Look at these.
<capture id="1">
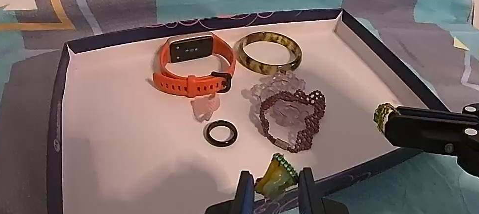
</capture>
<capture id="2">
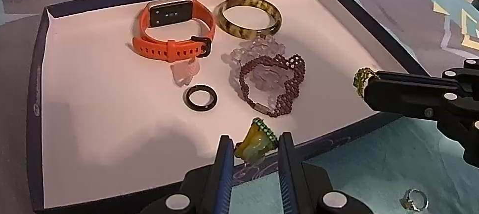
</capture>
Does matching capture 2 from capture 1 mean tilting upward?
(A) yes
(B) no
(B) no
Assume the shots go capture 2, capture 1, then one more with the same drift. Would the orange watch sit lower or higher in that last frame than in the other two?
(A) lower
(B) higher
(A) lower
